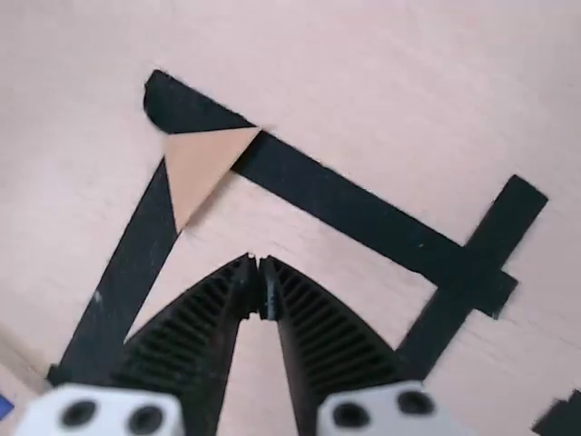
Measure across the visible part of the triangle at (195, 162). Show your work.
Actual span ≈ 2.5 cm
Endpoints: (165, 139), (219, 181)
Span in the image = √((219 - 165)² + (181 - 139)²) = 68 px
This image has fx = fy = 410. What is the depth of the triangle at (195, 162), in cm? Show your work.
Depth = focal length · actual span / span in the image = 410 · 2.5 / 68 = 15.1 cm
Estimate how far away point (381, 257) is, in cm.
16.4
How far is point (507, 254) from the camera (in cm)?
16.6
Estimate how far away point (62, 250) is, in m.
0.157
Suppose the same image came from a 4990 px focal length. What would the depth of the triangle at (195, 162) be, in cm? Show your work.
Depth = focal length · actual span / span in the image = 4990 · 2.5 / 68 = 183.5 cm
